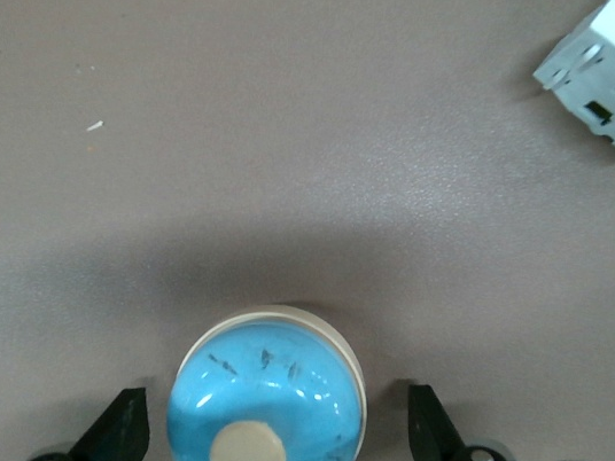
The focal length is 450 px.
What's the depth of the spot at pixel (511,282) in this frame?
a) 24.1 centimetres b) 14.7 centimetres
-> b
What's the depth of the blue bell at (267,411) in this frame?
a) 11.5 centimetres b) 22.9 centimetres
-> a
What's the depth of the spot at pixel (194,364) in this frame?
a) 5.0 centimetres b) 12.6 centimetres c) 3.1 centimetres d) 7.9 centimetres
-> b
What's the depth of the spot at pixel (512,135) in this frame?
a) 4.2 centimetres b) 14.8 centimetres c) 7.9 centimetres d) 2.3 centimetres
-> b
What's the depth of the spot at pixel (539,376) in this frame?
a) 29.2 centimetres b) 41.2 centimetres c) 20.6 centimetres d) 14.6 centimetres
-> d
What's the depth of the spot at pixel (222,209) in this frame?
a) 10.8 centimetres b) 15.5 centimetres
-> b
